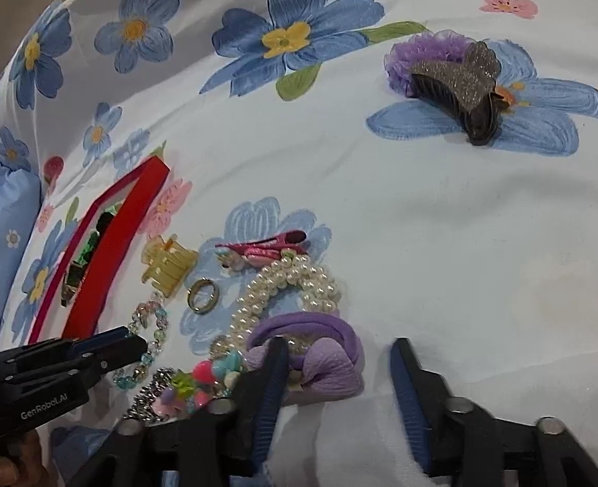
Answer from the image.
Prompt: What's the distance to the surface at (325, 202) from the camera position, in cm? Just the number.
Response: 19.0

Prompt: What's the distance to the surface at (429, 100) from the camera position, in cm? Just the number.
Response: 20.6

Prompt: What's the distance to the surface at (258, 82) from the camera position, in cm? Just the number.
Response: 36.3

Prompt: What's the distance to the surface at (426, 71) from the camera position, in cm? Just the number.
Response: 19.1

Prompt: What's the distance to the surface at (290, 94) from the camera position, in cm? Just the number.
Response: 29.7

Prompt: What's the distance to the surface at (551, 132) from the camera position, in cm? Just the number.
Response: 13.5

